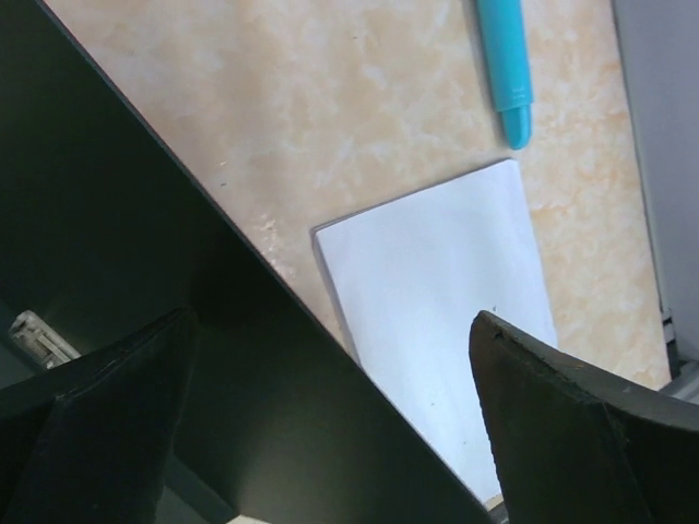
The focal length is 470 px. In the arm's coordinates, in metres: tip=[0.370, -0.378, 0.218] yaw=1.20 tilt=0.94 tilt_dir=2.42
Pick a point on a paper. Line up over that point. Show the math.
Paper: at (428, 259)
Going straight down, the gripper lands at: (208, 286)
Error right in the picture: about 0.182 m
Error up in the picture: about 0.020 m
Picture right, in the arm's axes = (cos(yaw), sin(yaw)) = (cos(1.20), sin(1.20)) = (0.362, 0.932)
Picture up, in the arm's axes = (-sin(yaw), cos(yaw)) = (-0.932, 0.362)
Move = error right * picture right + error up * picture up = 0.182 * (0.362, 0.932) + 0.020 * (-0.932, 0.362) = (0.047, 0.177) m
Target = tip + move = (0.370, -0.378) + (0.047, 0.177) = (0.417, -0.201) m
Distance to move = sqrt(0.047^2 + 0.177^2) = 0.183 m
Lined up before moving (within 0.02 m)? 0.183 >= 0.02, so no
